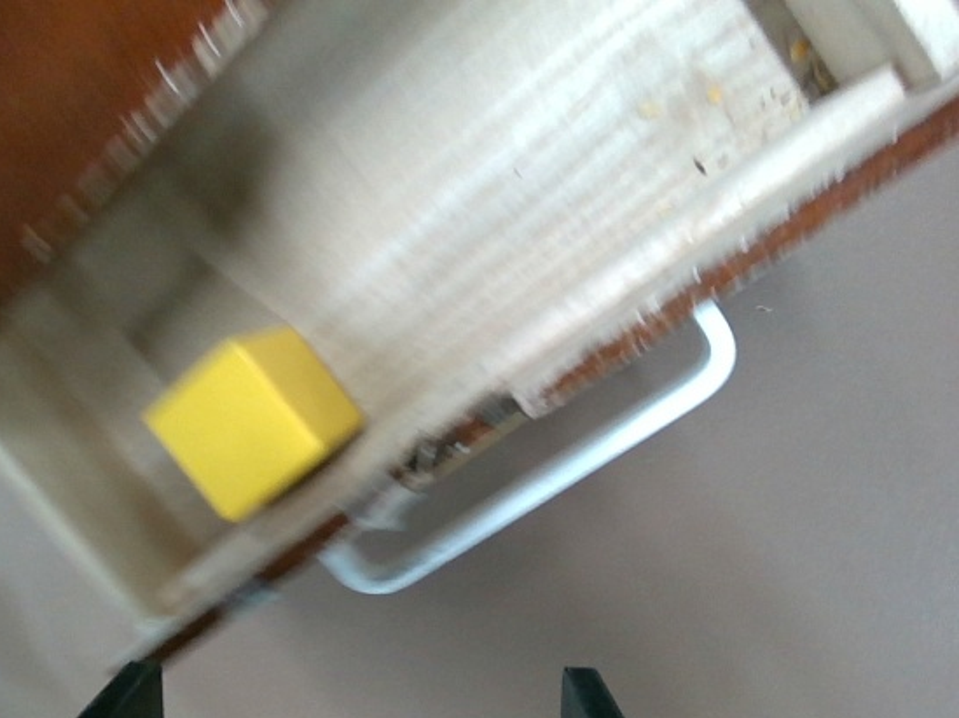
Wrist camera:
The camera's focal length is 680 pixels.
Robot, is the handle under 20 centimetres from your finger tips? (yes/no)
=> Yes.
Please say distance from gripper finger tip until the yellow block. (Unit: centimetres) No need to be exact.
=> 10 centimetres.
